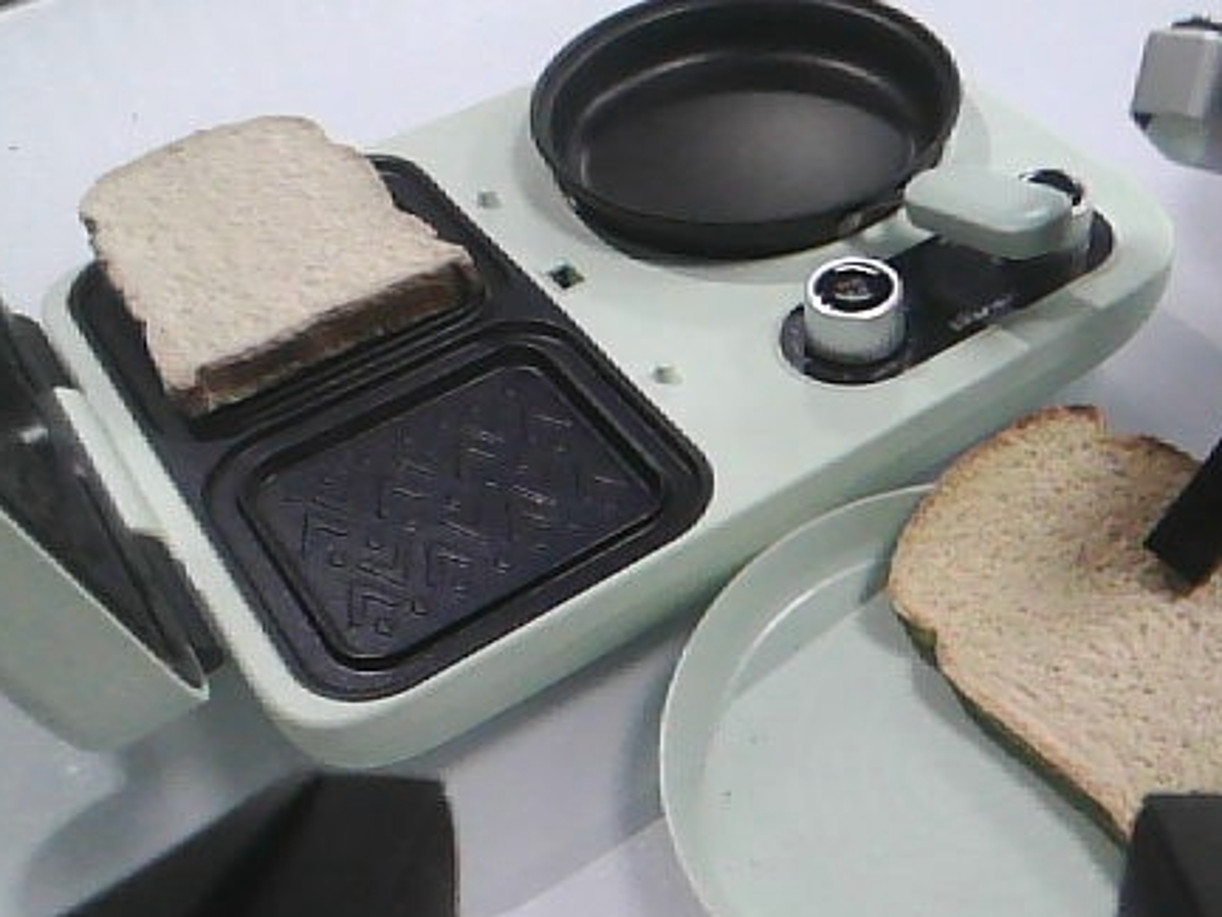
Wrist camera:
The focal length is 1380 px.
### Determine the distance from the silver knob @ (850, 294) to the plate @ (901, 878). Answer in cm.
18.9 centimeters

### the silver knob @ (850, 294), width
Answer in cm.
3.3 centimeters

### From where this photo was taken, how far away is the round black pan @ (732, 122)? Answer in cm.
56.6 centimeters

